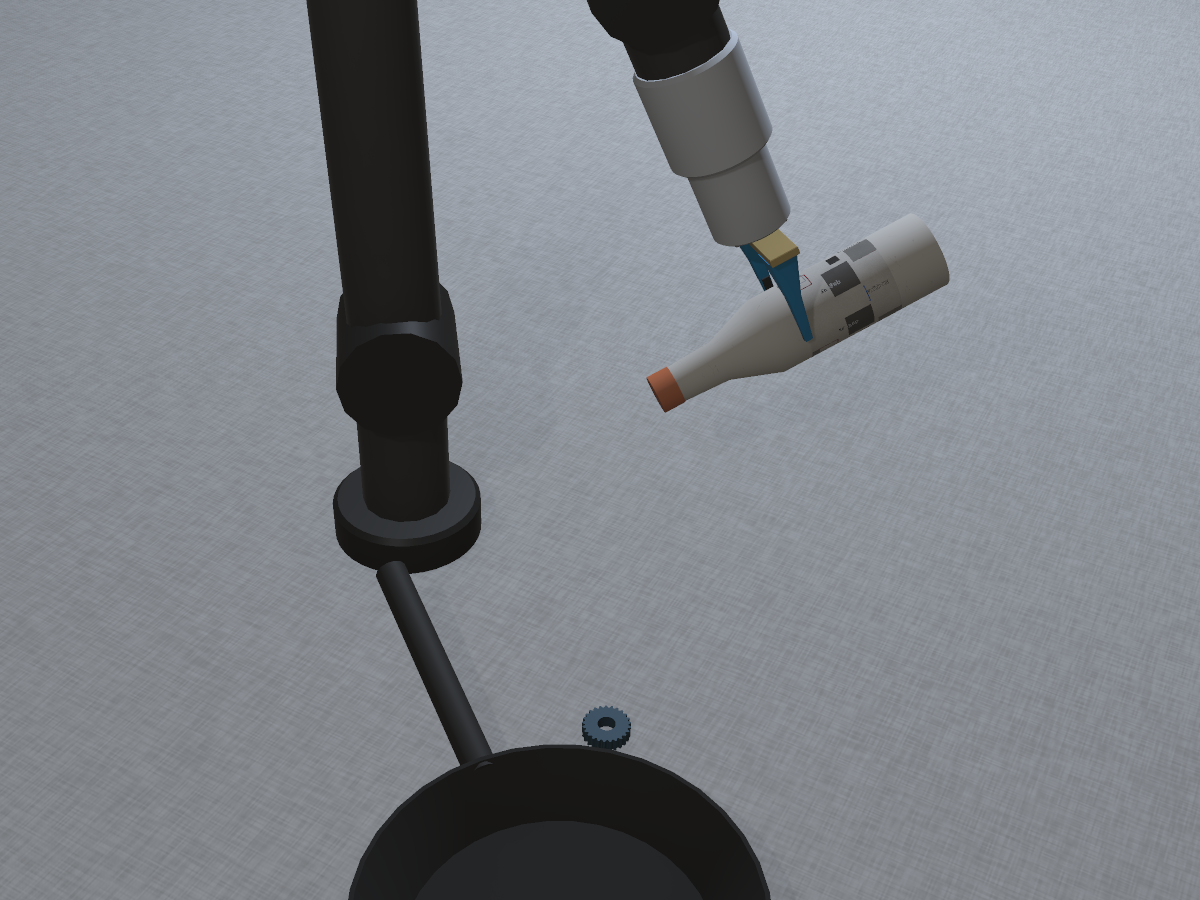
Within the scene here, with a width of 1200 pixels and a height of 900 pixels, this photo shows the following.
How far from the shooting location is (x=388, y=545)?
1.076 meters

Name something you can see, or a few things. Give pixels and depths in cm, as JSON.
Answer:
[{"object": "gear", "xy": [609, 720], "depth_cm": 97.5}]

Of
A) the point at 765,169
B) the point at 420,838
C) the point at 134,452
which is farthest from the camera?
the point at 134,452

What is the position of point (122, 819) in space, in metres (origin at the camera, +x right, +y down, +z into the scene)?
(-0.300, 0.232, 0.904)

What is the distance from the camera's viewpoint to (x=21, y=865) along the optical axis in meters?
0.875

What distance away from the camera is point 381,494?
3.545ft

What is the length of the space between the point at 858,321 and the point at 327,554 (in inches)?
17.35

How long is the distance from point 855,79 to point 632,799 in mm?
1274

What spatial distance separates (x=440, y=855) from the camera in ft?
2.883

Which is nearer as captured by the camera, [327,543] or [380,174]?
[380,174]

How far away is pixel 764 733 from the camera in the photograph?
979 millimetres

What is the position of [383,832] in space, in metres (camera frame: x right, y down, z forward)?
(-0.128, 0.226, 0.848)

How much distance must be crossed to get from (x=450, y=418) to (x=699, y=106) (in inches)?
16.85

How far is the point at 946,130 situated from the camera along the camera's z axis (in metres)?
1.786

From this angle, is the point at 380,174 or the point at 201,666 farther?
the point at 201,666

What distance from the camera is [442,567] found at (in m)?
1.104

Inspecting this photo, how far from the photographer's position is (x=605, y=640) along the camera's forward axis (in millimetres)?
1046

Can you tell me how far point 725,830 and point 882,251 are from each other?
436 millimetres
